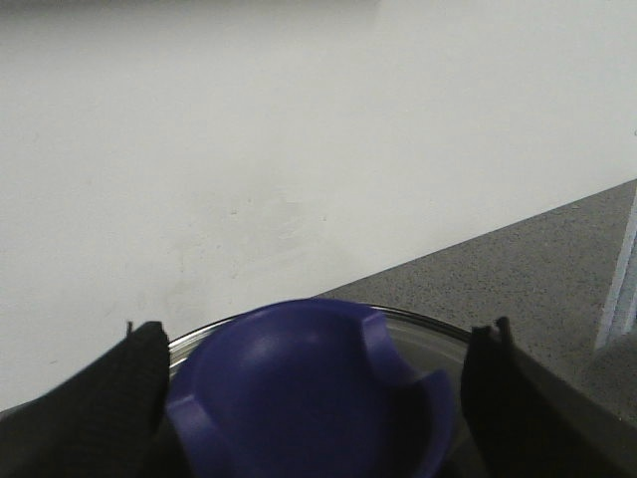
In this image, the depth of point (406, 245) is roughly 46.7 centimetres.
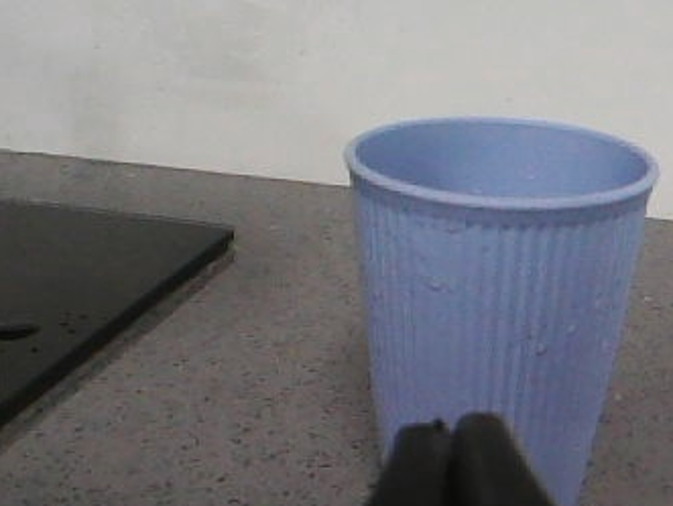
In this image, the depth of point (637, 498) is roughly 29.8 centimetres.
